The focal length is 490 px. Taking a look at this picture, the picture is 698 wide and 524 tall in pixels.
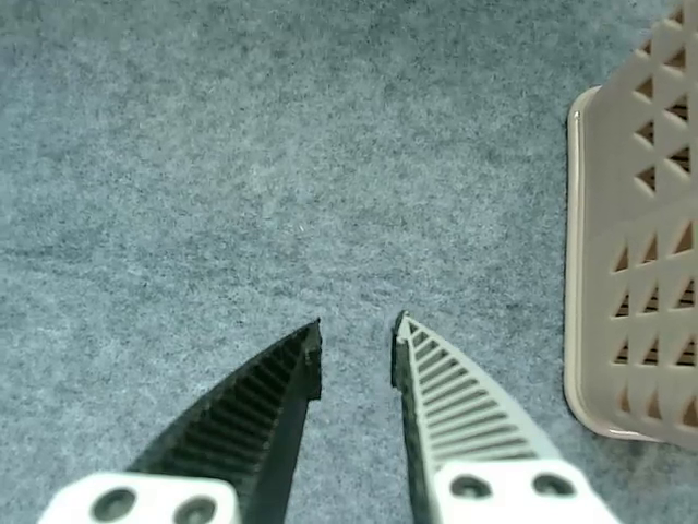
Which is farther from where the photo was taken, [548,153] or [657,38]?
[548,153]

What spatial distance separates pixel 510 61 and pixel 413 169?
0.219ft

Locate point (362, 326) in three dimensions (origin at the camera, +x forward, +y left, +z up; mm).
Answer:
(194, -5, -25)

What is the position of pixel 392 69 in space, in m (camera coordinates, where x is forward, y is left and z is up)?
(0.215, -0.019, 0.084)

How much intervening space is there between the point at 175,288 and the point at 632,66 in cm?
18.5

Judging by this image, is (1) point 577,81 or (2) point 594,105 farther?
(1) point 577,81

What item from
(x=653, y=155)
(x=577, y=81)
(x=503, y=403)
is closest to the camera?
(x=503, y=403)

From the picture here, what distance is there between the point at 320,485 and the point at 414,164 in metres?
0.131

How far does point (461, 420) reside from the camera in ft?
0.323

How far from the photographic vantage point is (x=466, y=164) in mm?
207

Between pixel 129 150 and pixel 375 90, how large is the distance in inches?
4.19

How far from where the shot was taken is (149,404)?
7.30 inches

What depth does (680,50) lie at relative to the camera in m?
0.144

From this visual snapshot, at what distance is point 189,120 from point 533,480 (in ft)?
0.611

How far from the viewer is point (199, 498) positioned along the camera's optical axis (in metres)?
0.071

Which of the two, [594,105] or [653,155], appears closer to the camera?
[653,155]

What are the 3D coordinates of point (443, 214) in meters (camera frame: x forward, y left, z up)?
(0.203, -0.039, 0.020)

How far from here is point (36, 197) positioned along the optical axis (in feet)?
0.654

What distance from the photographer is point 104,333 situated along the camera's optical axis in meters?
0.190

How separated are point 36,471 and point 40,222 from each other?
0.094 metres

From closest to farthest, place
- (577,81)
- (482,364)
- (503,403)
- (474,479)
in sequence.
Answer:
(474,479) → (503,403) → (482,364) → (577,81)

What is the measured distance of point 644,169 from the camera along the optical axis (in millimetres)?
158

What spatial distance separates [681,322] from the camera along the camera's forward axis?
5.30 inches
